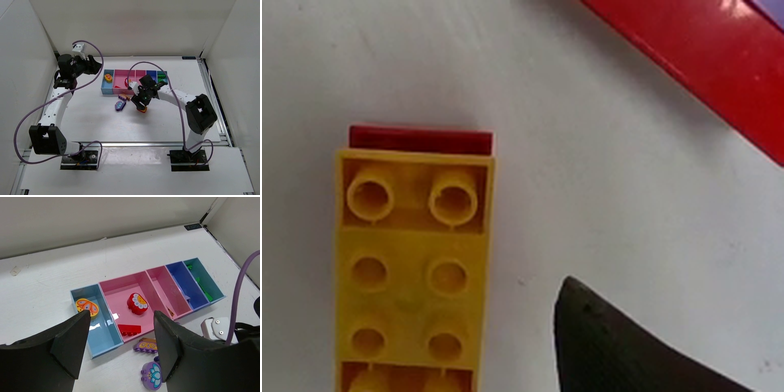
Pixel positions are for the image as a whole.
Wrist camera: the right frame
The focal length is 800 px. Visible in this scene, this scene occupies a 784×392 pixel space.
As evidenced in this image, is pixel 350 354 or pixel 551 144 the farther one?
pixel 551 144

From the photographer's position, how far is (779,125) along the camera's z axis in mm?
165

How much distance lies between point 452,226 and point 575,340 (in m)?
0.041

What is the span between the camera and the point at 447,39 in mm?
185

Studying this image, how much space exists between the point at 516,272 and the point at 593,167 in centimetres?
3.4

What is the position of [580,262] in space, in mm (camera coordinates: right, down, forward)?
(14, 17, 206)

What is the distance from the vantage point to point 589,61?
7.46 inches

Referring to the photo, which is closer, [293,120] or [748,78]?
[748,78]

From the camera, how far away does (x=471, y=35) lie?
18.6 cm

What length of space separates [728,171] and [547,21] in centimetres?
5.8

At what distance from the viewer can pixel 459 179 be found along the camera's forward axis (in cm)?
15.4

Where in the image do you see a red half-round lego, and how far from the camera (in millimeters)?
(687, 43), 158 millimeters

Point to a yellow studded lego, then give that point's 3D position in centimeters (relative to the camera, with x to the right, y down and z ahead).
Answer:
[409, 319], at (-2.4, 2.6, 16.5)

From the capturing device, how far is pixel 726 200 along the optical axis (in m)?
0.203

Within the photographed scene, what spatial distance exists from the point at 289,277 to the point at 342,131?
0.043 meters

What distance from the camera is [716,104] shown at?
0.534 feet

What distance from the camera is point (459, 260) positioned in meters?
0.162

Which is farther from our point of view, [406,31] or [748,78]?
[406,31]

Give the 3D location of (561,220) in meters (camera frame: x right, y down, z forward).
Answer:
(0.009, 0.006, 0.202)
